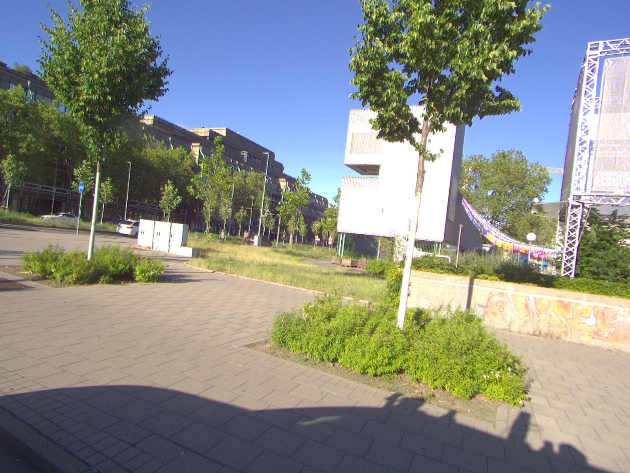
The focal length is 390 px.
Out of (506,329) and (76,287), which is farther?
(506,329)

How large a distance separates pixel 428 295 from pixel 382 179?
26542 mm

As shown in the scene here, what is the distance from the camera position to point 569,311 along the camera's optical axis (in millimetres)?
7597

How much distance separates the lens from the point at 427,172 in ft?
17.4

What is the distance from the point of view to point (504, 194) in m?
68.0

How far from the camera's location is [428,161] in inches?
210

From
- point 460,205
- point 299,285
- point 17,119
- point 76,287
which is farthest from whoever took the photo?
point 17,119

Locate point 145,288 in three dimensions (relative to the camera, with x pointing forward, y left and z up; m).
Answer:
(7.85, 3.49, -1.04)

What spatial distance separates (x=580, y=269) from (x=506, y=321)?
27.3 feet

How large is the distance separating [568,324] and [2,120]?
6792 cm

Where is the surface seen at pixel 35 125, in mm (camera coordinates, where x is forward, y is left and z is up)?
(52007, 38133, 14573)

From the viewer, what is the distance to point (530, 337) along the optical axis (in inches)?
300

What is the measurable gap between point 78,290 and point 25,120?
7021 cm

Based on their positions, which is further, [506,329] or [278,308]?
[506,329]

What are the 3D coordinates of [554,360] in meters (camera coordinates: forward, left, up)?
(5.90, -3.57, -1.79)

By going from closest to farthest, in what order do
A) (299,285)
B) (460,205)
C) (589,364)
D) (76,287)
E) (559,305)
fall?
1. (589,364)
2. (76,287)
3. (559,305)
4. (299,285)
5. (460,205)

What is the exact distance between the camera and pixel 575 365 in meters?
5.73

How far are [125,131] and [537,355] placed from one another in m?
9.44

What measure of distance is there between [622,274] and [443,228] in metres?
19.0

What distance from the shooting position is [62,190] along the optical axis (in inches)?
2587

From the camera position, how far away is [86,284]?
746cm

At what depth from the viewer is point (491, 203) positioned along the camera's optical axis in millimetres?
66752

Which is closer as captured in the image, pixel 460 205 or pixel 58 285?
pixel 58 285
